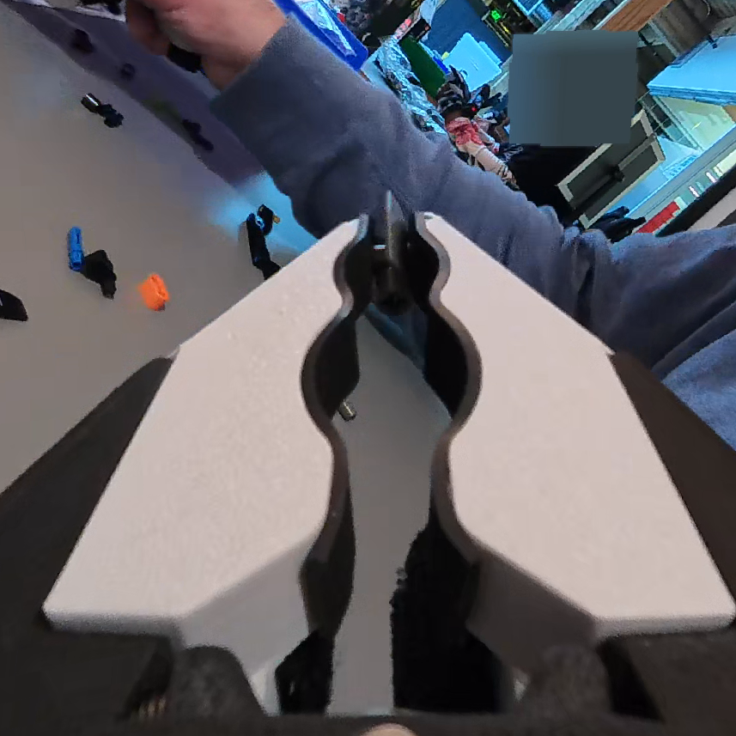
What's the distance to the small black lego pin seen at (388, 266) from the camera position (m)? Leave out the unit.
0.131
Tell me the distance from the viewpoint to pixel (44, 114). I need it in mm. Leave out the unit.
345
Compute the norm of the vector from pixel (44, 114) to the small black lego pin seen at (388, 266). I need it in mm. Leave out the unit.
293
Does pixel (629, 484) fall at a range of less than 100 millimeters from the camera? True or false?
True.
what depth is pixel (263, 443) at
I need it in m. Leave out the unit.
0.083
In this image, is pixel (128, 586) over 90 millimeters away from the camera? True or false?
False.
